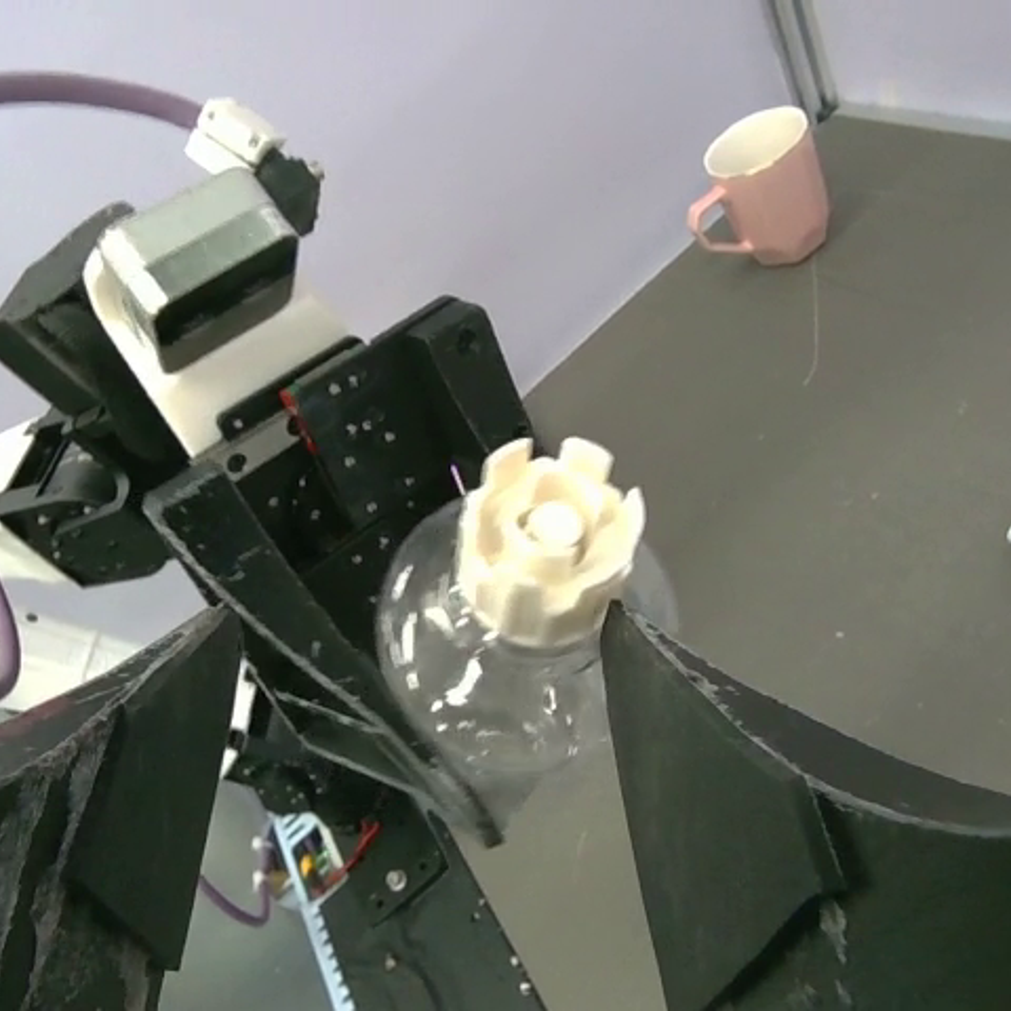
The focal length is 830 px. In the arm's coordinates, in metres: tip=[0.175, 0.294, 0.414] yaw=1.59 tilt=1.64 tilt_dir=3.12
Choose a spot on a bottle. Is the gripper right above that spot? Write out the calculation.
Bottle: at (500, 588)
Where the gripper would land: (533, 735)
Error right in the image: about 0.014 m (measured parallel to the ground, though from here the point appears left of the landing spot)
Error up in the image: about 0.005 m
Image right, in the arm's axes = (cos(yaw), sin(yaw)) = (cos(1.59), sin(1.59)) = (-0.019, 1.000)
Image up, in the arm's axes = (-sin(yaw), cos(yaw)) = (-1.000, -0.019)
Move = error right * image right + error up * image up = 0.014 * (-0.019, 1.000) + 0.005 * (-1.000, -0.019) = (-0.005, 0.014) m
Target = tip + move = (0.175, 0.294) + (-0.005, 0.014) = (0.170, 0.308) m
Distance to move = sqrt((-0.005)^2 + 0.014^2) = 0.015 m
Lined up (within 0.02 m)? 0.015 < 0.02, so yes
